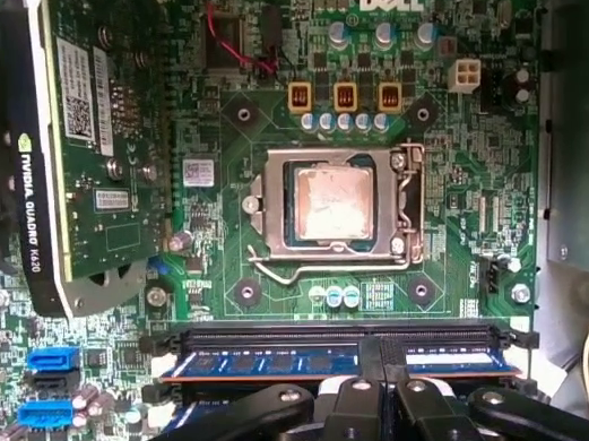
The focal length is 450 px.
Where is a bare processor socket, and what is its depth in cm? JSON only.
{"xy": [327, 200], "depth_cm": 18.5}
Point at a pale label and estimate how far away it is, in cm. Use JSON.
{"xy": [452, 359], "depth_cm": 18.7}
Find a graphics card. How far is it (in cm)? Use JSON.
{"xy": [85, 128], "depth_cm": 12.6}
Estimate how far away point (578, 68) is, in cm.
17.5
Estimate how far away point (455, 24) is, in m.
0.18
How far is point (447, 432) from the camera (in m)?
0.09
